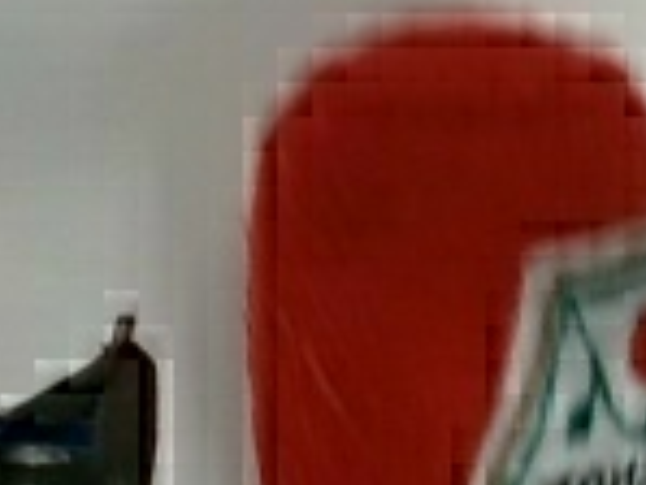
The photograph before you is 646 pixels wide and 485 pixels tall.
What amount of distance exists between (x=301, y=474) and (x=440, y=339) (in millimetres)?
28

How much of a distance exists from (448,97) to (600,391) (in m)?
0.046

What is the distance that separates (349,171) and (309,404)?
0.034 metres

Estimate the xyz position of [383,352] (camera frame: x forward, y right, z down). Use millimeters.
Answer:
(192, 9, 16)

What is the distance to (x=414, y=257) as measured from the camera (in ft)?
0.631

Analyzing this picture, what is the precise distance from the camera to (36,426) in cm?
13.1

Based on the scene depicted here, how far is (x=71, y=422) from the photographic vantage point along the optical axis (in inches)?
5.19

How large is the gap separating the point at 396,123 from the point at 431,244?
1.8 cm

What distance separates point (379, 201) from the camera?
0.194 metres

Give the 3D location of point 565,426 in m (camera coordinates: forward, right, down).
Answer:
(0.192, 0.034, 0.025)

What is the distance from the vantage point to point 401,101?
7.69 inches

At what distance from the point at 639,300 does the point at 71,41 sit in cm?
10.4

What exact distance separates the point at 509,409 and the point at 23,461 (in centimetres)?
8.7

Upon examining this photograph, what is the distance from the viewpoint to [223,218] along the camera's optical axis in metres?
0.232

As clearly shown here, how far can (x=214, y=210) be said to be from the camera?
231 millimetres

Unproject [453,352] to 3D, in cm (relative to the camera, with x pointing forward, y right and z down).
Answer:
(19.2, 1.8, 1.5)

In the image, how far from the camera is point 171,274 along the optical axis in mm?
232

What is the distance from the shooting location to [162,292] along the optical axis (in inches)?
9.13
